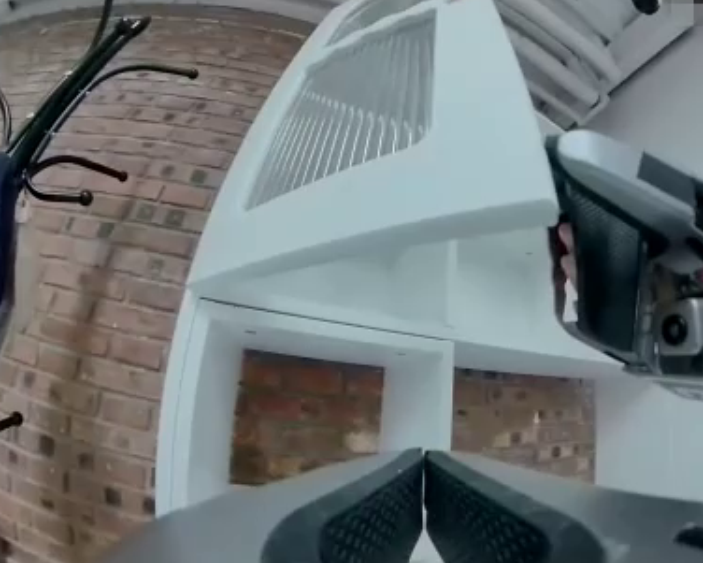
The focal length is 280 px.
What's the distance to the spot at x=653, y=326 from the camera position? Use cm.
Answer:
10.3 cm
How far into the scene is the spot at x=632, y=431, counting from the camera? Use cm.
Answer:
46.4 cm
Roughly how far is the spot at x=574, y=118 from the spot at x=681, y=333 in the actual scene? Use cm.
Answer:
159.6 cm
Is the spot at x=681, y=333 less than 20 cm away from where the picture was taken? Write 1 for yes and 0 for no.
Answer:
1
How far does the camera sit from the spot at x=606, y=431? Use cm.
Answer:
54.3 cm
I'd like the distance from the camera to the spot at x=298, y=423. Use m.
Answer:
0.529 m
